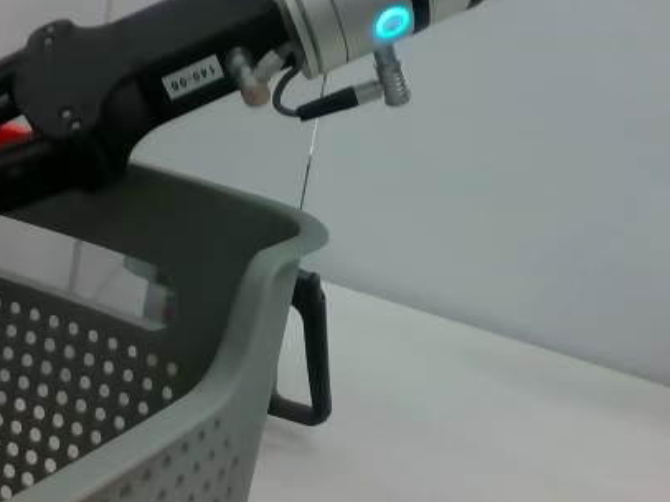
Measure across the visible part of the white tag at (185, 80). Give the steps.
True size ≈ 2.3 cm
Endpoints: (165, 90), (221, 65)
Size in pixels = √((221 − 165)² + (90 − 65)²) = 61 px
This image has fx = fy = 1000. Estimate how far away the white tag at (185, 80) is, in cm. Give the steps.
Distance = focal length × true size ÷ size in pixels = 1000 × 2.3 ÷ 61 = 37.7 cm
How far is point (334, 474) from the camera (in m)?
0.578
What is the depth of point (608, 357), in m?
0.878
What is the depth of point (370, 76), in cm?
94.0
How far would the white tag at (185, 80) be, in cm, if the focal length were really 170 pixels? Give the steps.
Distance = focal length × true size ÷ size in pixels = 170 × 2.3 ÷ 61 = 6.4 cm
